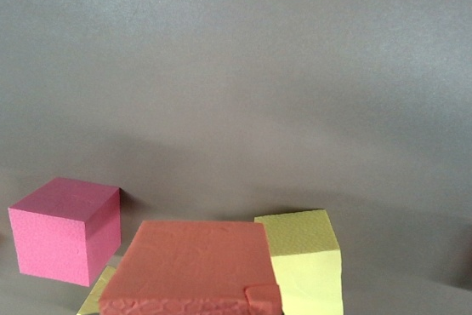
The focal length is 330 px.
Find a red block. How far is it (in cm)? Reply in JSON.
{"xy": [190, 303], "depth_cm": 10.4}
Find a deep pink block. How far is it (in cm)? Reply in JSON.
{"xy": [65, 224], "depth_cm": 23.5}
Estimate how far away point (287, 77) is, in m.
0.235
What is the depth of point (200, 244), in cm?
13.8
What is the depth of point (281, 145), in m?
0.255
